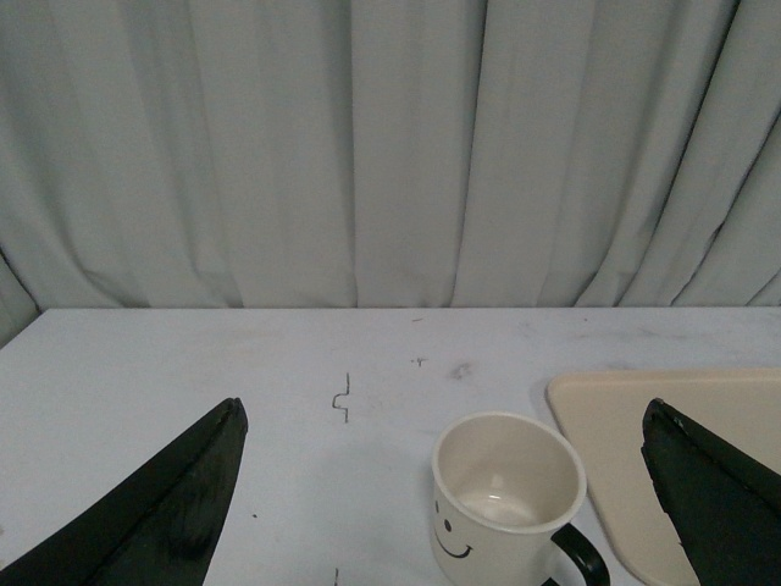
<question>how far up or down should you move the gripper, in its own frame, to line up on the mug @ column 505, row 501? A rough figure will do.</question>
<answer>down by 10 in</answer>
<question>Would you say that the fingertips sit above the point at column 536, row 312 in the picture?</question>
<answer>no</answer>
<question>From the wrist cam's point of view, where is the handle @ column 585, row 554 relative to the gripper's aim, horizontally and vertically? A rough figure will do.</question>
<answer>right by 4 in and down by 7 in</answer>
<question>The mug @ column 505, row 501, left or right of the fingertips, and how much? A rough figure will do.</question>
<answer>right by 3 in</answer>
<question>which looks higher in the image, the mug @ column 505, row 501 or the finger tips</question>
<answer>the finger tips</answer>
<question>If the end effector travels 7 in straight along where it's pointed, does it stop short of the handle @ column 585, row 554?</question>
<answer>no</answer>
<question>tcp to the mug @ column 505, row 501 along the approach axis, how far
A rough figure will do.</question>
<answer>approx. 7 in</answer>
